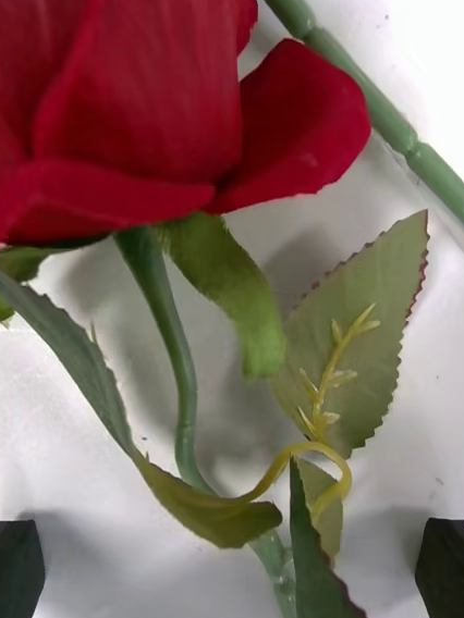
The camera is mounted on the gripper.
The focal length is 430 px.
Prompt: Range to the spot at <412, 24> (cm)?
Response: 9.9 centimetres

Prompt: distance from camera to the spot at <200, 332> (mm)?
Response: 101 millimetres

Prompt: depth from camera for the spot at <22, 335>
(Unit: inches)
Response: 4.0 inches

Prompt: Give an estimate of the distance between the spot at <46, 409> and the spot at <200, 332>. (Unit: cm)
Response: 4.2 centimetres

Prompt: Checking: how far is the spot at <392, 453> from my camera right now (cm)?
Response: 10.2 centimetres

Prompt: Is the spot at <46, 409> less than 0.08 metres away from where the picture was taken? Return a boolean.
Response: False

